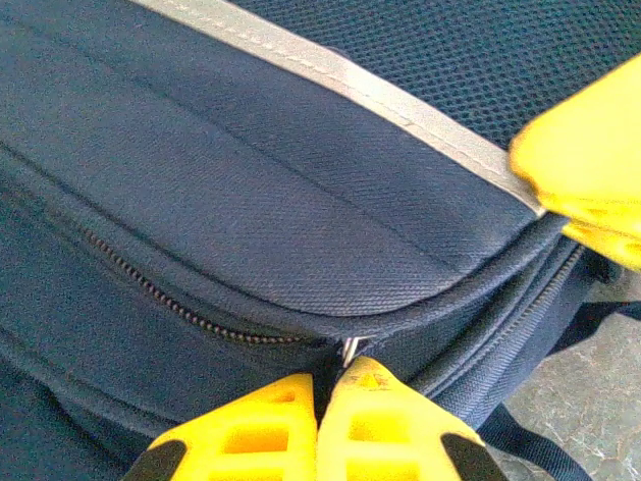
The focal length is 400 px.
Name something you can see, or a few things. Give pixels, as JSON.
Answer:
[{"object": "closed zip", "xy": [169, 302]}]

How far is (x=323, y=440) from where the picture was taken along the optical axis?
0.06m

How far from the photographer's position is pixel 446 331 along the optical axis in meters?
0.10

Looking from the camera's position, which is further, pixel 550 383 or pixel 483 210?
pixel 550 383

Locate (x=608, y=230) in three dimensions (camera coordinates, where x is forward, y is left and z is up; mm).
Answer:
(80, -58, 2)

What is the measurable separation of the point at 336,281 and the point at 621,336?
0.23 m

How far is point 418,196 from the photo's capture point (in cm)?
9.2

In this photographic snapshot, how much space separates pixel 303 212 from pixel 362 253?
1.7 centimetres

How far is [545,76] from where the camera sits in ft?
0.33

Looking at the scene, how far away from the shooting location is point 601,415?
0.22m

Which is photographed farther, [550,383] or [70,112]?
[550,383]

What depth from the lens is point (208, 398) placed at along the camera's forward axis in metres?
0.11

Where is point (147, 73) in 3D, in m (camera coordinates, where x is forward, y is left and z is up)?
(0.107, 0.047, 0.045)

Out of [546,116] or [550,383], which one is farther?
[550,383]

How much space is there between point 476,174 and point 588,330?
191mm

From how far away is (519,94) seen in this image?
0.10 m

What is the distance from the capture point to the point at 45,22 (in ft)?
0.38

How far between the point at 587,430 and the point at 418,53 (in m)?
0.22
